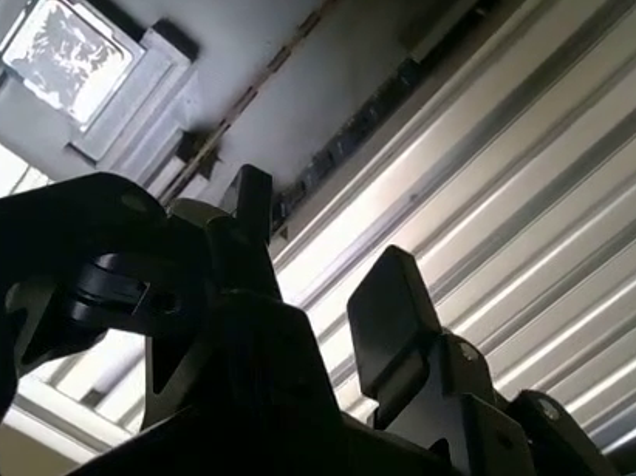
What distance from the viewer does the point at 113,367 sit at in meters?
0.282

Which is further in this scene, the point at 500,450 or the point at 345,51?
the point at 345,51

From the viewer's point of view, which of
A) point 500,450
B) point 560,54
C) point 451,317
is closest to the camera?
point 500,450

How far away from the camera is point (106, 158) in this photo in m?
0.219

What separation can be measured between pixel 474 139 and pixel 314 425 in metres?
0.185

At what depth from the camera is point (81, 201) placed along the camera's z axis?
0.325 ft

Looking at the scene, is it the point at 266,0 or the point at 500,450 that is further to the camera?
the point at 266,0

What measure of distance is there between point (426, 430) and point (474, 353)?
2.2 centimetres

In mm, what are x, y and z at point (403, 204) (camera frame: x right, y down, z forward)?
(34, -13, 250)

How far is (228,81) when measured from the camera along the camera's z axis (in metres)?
0.216

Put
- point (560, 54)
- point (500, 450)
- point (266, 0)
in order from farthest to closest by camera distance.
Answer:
point (560, 54) → point (266, 0) → point (500, 450)

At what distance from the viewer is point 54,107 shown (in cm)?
20.6

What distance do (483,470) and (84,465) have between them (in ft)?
0.169

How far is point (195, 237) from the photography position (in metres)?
0.109

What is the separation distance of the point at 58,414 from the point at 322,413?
0.849 ft

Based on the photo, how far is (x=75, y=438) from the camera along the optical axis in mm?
302

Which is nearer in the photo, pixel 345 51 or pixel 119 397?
pixel 345 51

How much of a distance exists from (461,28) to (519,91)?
50mm

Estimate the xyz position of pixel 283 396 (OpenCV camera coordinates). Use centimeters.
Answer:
(-0.4, 2.0, 7.8)

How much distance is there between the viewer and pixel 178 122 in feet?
0.720

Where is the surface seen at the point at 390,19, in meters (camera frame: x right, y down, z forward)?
(0.024, -0.074, 0.209)

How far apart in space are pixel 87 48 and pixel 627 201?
0.214m

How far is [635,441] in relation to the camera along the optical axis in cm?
31.6
